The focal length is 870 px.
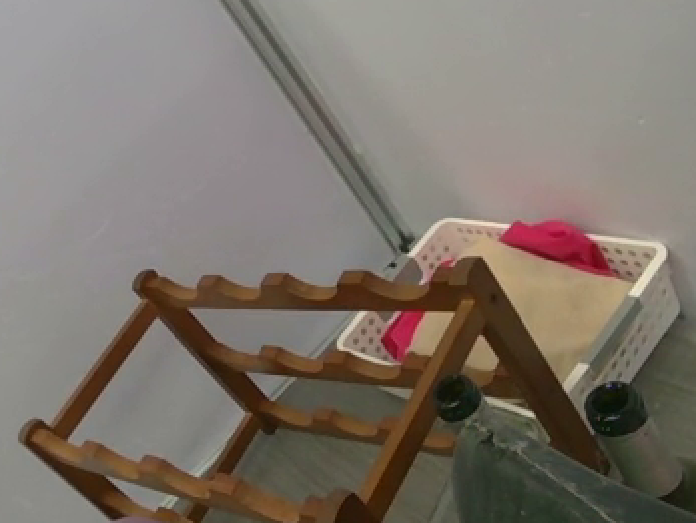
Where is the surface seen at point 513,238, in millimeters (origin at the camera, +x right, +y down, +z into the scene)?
(162, -21, 912)

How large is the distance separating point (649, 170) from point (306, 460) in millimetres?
478

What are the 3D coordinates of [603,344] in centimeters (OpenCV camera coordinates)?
(21.7, 7.3, 78.7)

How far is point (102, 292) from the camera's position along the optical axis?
1.030 metres

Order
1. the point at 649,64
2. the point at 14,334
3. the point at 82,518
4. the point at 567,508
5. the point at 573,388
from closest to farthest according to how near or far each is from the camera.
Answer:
1. the point at 567,508
2. the point at 649,64
3. the point at 573,388
4. the point at 14,334
5. the point at 82,518

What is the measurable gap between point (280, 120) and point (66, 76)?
0.280m

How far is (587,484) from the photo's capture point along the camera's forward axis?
0.354 feet

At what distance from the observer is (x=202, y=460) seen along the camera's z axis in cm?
116.0

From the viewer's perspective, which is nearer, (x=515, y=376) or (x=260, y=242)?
(x=515, y=376)

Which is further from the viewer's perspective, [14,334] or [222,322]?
[222,322]

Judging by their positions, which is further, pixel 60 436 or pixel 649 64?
pixel 60 436

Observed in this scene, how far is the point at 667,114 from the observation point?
704 mm

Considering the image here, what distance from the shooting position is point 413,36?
2.838ft

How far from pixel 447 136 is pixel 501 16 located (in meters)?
0.219

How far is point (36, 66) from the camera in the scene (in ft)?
3.064

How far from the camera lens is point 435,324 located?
2.870 ft

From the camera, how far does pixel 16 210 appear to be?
0.951 meters

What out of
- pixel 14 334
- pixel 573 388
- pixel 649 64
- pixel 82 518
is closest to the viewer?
pixel 649 64

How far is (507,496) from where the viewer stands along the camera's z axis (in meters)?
0.122

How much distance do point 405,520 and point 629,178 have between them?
378mm

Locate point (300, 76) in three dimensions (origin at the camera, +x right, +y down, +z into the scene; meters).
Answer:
(-0.064, -0.228, 1.094)

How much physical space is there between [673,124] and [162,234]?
59.5 centimetres

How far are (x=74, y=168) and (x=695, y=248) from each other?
25.51 inches
